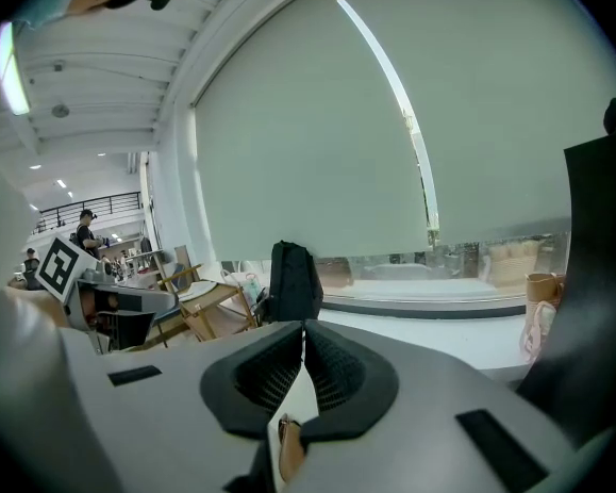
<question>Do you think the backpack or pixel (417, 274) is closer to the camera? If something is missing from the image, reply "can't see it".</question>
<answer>the backpack</answer>
